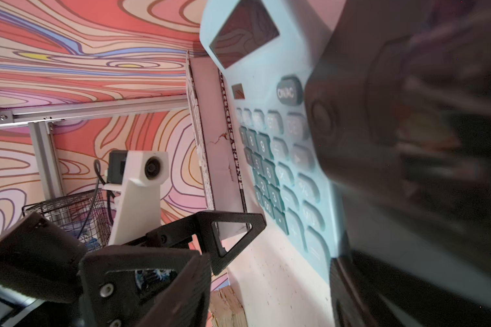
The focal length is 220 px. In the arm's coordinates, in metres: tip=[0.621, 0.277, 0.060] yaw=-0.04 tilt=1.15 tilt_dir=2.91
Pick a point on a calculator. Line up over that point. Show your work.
Calculator: at (264, 35)
Where the gripper would land: (319, 252)
Gap right in the image: about -0.026 m
Gap up in the image: about 0.090 m
Image right, in the arm's axes = (cos(yaw), sin(yaw)) = (cos(-0.04), sin(-0.04)) = (0.999, -0.040)
Image up, in the arm's axes = (-sin(yaw), cos(yaw)) = (0.040, 0.999)
Move = gap right * image right + gap up * image up = -0.026 * (0.999, -0.040) + 0.090 * (0.040, 0.999) = (-0.022, 0.091) m
New position = tip + move = (0.621, 0.277) + (-0.022, 0.091) = (0.599, 0.368) m
Length of the move = sqrt((-0.022)^2 + 0.091^2) = 0.094 m
Lined up to begin with (within 0.02 m)? 0.094 >= 0.02, so no
